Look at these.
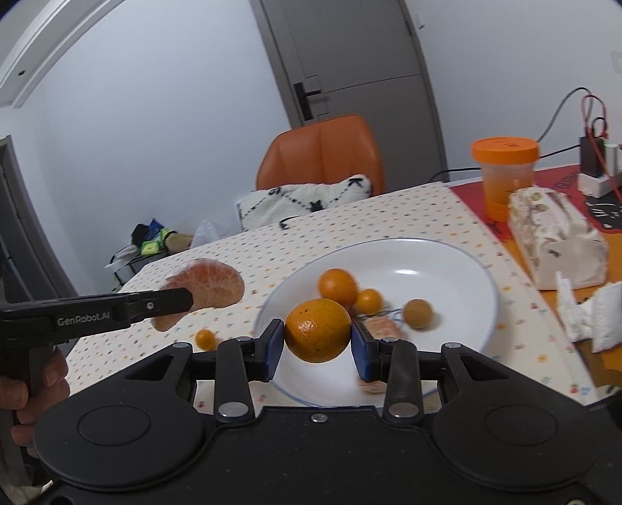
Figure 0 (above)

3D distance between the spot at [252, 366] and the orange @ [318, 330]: 44 millimetres
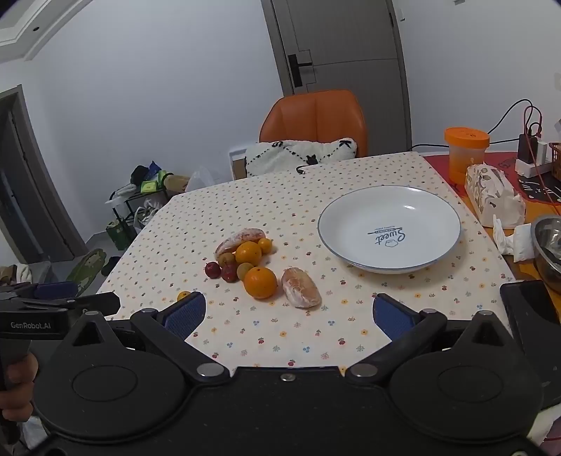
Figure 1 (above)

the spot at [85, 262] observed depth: 2119 millimetres
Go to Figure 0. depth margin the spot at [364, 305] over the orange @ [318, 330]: 128 millimetres
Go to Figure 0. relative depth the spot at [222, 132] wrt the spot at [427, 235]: 1237 millimetres
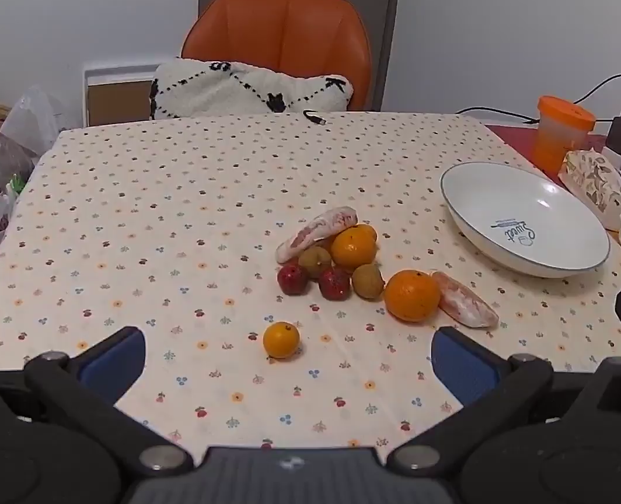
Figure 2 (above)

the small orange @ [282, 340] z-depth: 288 millimetres
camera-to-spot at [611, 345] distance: 328 millimetres
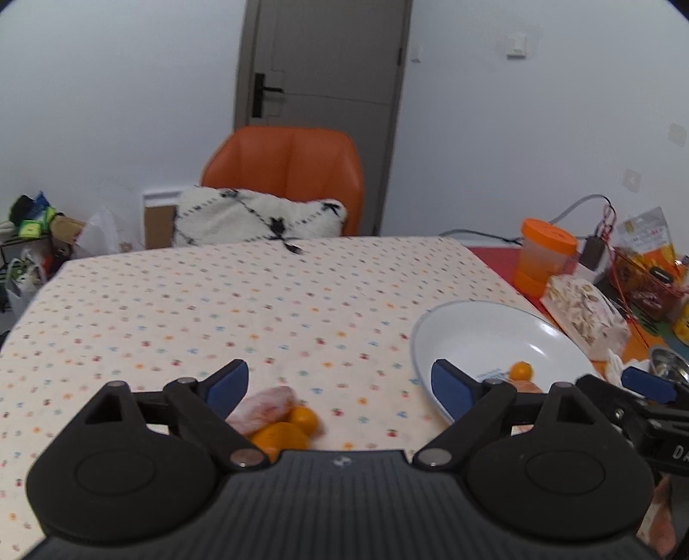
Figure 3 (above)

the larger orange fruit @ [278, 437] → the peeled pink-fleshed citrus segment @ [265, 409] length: 20 millimetres
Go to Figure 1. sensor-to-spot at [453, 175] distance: 468 millimetres
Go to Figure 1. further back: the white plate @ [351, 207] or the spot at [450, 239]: the white plate @ [351, 207]
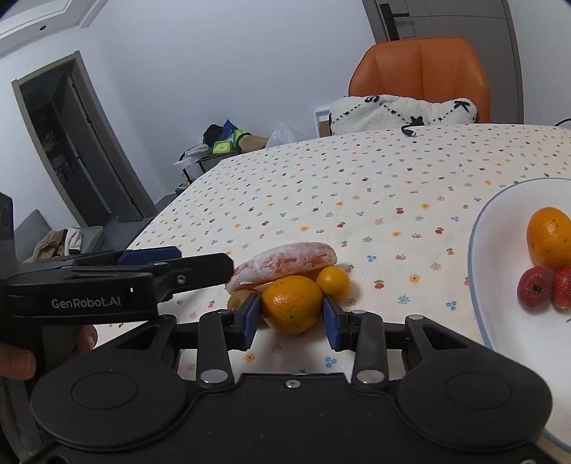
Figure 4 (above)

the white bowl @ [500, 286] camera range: 122 millimetres
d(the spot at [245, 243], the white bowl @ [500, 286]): 229 millimetres
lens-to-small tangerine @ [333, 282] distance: 170 millimetres
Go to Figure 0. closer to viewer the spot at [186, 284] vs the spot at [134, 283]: the spot at [186, 284]
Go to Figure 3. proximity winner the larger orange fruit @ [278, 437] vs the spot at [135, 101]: the larger orange fruit @ [278, 437]
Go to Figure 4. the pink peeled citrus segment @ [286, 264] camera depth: 172 millimetres
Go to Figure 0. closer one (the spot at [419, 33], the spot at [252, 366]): the spot at [252, 366]
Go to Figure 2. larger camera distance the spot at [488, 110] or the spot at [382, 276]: the spot at [488, 110]
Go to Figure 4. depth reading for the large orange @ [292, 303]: 136 millimetres
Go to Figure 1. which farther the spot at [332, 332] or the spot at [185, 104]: the spot at [185, 104]
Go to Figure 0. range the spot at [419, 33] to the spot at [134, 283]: 1814 millimetres
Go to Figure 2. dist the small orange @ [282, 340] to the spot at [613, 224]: 484 millimetres
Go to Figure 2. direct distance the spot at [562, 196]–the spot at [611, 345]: 216 millimetres
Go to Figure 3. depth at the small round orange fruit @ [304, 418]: 210 millimetres
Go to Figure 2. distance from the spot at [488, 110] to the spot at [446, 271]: 1158 millimetres
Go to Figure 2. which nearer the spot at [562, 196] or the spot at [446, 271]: the spot at [446, 271]
